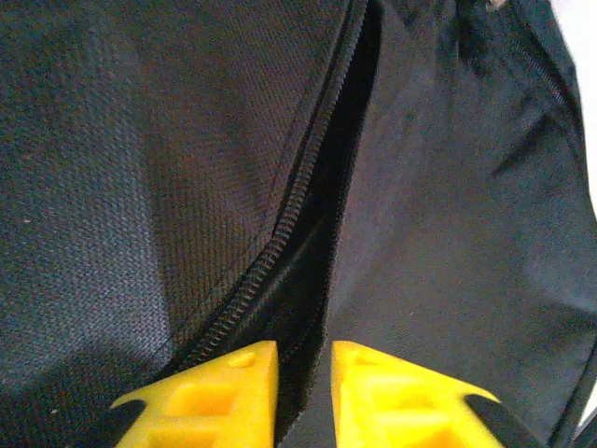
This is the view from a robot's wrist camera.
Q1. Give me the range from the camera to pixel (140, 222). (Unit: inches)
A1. 3.2 inches

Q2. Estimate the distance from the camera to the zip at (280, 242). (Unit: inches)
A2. 3.9 inches

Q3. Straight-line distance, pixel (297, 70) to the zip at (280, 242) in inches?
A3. 2.0 inches

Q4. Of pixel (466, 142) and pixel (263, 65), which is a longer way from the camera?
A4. pixel (466, 142)

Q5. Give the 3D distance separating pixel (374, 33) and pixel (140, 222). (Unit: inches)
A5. 4.1 inches

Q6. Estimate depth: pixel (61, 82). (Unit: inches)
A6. 2.9 inches

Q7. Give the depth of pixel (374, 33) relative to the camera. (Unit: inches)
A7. 5.1 inches

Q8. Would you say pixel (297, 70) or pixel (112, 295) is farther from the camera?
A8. pixel (297, 70)

